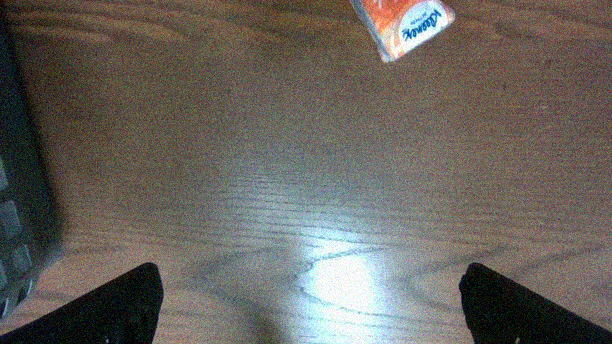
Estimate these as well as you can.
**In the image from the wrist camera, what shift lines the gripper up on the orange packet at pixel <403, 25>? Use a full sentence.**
To point right at the orange packet at pixel <403, 25>, I need to shift 6.5 cm to the right and 7.0 cm up.

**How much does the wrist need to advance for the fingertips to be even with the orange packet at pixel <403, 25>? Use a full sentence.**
To be level with the orange packet at pixel <403, 25>, the gripper must still advance 16.0 cm.

